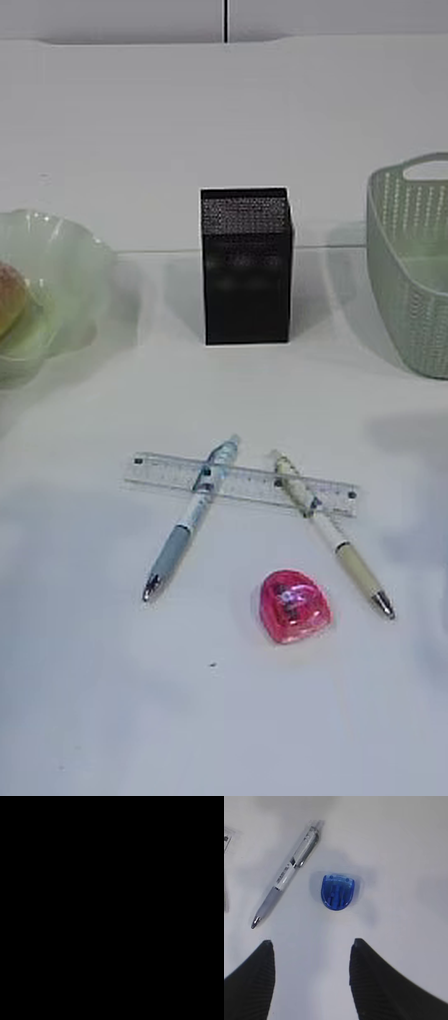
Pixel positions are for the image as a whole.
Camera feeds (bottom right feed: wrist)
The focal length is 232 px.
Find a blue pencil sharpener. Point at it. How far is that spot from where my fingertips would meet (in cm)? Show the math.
Where the fingertips would meet: pixel (310, 945), depth ≈ 12.1 cm
Blue pencil sharpener: pixel (338, 891), depth ≈ 25.9 cm
Forward = object depth - fingertip depth = 25.9 - 12.1 = 13.8 cm
Right of the fingertips ≈ 3.0 cm
Down from the fingertips ≈ -3.1 cm
Distance = √(forward² + right² + down²) = √(13.8² + 3.0² + (-3.1)²) = 14.5 cm
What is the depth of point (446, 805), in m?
0.27
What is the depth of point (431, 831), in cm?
27.0
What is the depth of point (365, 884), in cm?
27.3
